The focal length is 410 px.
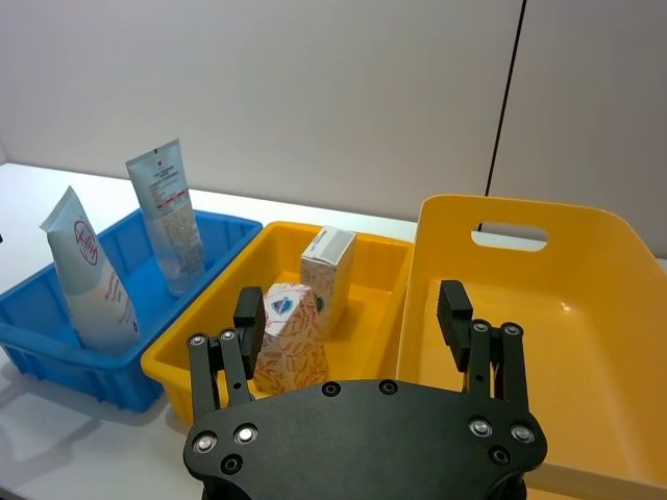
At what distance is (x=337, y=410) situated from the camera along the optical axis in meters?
0.114

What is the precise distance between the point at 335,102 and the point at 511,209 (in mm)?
273

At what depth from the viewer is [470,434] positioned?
0.347ft

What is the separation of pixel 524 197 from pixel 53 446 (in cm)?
55.4

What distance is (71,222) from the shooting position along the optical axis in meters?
0.312

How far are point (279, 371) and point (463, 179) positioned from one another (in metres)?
0.362

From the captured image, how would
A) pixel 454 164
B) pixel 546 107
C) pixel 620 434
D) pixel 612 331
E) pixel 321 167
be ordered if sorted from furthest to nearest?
pixel 321 167 > pixel 454 164 > pixel 546 107 > pixel 612 331 > pixel 620 434

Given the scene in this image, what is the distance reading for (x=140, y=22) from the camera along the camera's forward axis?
0.574 m

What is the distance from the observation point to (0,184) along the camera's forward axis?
0.722m

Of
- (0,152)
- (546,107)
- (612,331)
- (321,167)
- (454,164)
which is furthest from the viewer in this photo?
(0,152)

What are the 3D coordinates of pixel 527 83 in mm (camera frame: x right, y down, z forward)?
(216, -184, 455)

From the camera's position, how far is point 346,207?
0.631m

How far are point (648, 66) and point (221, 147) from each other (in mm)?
553

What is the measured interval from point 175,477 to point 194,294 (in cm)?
14.7

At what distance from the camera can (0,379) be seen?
0.375 m

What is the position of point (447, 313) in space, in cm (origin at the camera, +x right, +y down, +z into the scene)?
(4.7, 2.7, 17.0)

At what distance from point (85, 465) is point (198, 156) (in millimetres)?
482

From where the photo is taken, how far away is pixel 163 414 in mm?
349

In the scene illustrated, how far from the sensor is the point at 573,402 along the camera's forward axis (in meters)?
0.335

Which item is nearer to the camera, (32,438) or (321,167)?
(32,438)

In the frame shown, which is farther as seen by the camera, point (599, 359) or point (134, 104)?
point (134, 104)

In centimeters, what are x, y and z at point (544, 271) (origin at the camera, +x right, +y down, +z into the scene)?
(21.7, 2.4, 42.1)

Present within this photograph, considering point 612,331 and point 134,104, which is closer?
point 612,331
